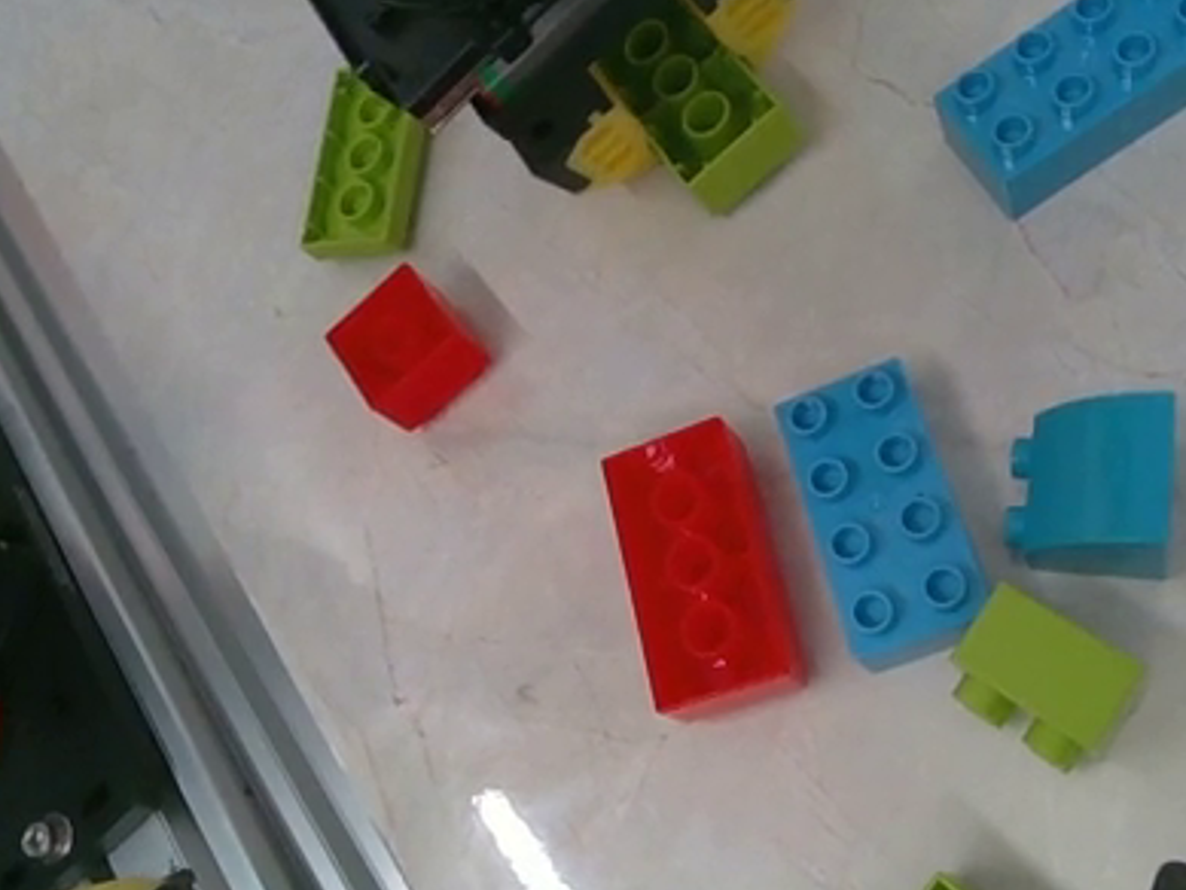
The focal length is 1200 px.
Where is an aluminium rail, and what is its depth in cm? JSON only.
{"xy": [150, 665], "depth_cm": 35.1}
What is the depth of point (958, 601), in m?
0.247
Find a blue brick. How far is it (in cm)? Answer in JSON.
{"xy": [882, 513], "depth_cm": 26.4}
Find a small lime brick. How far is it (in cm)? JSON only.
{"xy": [1050, 675], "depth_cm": 22.9}
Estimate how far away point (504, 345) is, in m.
0.339
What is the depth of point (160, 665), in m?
0.351
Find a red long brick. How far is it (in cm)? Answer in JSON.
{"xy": [705, 568], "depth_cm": 27.5}
